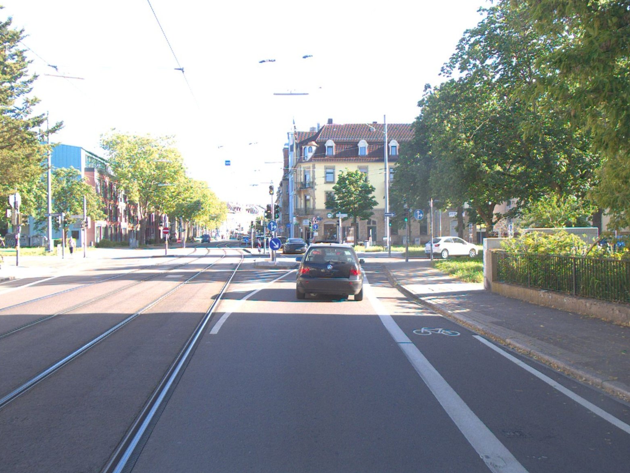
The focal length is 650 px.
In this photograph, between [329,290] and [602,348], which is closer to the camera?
[602,348]

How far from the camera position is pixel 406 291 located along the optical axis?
64.5 ft

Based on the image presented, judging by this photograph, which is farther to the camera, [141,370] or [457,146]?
[457,146]

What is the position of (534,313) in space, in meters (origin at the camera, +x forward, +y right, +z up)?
(12.82, 4.31, -1.43)

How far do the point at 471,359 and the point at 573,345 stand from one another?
178 centimetres

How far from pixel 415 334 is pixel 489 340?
1.19 m

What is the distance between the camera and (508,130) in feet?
85.3

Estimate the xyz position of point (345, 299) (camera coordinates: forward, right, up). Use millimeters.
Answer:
(16708, 772, -1541)

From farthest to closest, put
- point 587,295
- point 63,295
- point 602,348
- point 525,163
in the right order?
point 525,163
point 63,295
point 587,295
point 602,348

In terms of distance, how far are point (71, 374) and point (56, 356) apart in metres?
1.25

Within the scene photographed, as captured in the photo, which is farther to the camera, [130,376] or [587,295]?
[587,295]

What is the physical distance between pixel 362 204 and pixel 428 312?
2477 inches

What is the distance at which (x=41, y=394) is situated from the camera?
21.7 ft

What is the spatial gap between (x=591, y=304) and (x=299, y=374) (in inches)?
280

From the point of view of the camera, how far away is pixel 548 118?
26.5 ft

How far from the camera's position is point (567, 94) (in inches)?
308

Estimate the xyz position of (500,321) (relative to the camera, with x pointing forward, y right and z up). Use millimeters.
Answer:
(11841, 3369, -1469)

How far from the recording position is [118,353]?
878 centimetres

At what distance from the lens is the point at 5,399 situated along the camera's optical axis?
6.43 meters

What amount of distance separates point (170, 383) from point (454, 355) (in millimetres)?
3927

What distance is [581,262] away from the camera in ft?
46.7

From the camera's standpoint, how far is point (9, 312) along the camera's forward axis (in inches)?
542

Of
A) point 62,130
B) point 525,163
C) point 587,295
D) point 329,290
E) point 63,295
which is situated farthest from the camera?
point 62,130
